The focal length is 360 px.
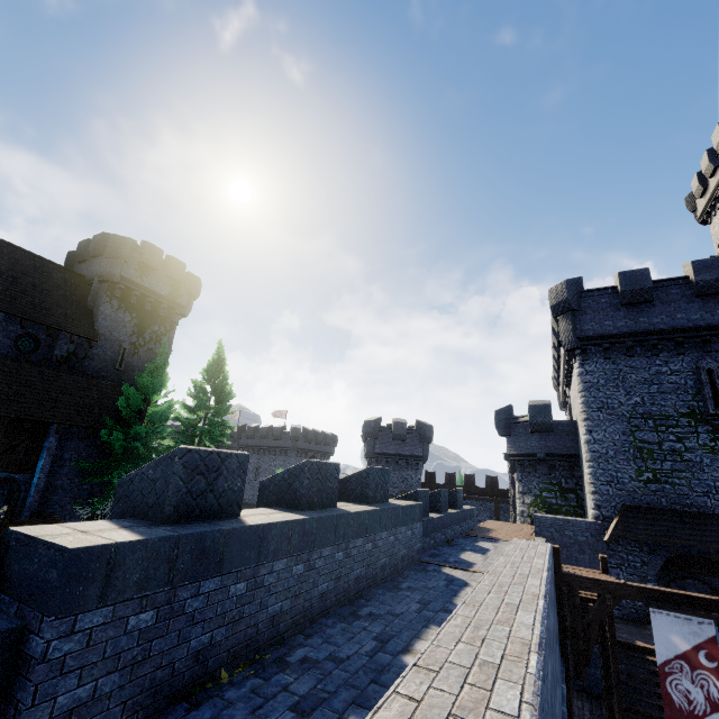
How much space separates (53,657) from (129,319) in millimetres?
29864

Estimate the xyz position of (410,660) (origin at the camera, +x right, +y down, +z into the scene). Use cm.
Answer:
(74, 432, 517)

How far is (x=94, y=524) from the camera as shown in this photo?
4.29 metres

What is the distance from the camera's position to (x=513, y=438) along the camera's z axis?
2559 centimetres

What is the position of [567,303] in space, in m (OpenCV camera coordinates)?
(11.65, -3.11, 20.09)

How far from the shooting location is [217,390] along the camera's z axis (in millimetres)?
27438

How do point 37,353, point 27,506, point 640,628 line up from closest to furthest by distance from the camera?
1. point 640,628
2. point 27,506
3. point 37,353

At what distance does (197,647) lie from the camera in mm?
4203

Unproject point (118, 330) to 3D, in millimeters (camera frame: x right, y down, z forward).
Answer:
(-18256, -2170, 27234)

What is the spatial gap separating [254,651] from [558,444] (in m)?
22.8

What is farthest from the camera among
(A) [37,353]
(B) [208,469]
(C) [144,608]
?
(A) [37,353]

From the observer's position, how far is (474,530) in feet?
60.0

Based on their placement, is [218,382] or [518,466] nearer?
[518,466]

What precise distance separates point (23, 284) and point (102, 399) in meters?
8.87

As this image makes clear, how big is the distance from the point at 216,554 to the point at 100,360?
90.0ft

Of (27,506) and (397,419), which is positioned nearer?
(27,506)

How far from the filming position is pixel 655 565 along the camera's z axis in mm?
15883

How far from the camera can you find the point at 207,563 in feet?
14.4

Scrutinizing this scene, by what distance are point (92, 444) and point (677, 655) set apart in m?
27.8

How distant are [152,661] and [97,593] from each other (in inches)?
42.4

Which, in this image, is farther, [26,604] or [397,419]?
[397,419]

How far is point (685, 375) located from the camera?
686 inches

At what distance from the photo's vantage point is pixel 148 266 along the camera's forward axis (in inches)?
1142
